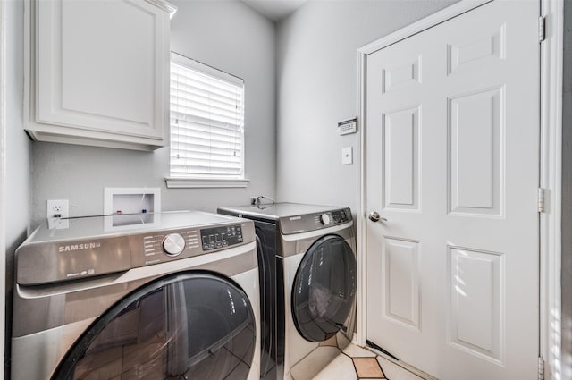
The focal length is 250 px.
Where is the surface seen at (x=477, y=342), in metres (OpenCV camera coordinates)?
(1.00, 0.79, 1.30)

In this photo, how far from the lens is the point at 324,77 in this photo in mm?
2029

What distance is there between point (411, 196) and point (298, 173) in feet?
3.22

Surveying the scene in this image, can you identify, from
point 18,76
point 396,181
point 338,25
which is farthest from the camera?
point 338,25

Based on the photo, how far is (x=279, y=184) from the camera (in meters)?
2.42

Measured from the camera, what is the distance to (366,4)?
1.74 m

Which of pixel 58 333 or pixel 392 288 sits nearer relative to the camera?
pixel 58 333

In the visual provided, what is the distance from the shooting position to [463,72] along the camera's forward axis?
1.33 metres

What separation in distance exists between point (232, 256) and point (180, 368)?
1.35ft

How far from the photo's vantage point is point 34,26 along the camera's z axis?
1064 millimetres

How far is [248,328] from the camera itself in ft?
3.45

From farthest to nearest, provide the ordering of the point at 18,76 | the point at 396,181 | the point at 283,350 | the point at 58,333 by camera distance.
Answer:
1. the point at 396,181
2. the point at 283,350
3. the point at 18,76
4. the point at 58,333

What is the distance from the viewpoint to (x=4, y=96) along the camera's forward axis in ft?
2.17

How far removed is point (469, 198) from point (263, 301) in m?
1.25

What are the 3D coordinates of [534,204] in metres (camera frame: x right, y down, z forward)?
(1.14, 0.07, 1.13)

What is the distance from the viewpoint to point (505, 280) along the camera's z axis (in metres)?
1.22

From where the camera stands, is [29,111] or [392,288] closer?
[29,111]

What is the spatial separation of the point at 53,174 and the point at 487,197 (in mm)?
2272

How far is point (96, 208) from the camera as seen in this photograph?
144 centimetres

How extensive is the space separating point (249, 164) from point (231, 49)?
987 mm

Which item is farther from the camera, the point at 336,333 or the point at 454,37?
the point at 336,333

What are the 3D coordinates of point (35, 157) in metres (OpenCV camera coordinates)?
(-1.29, -0.17, 1.27)

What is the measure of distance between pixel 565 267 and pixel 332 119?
1.52 metres
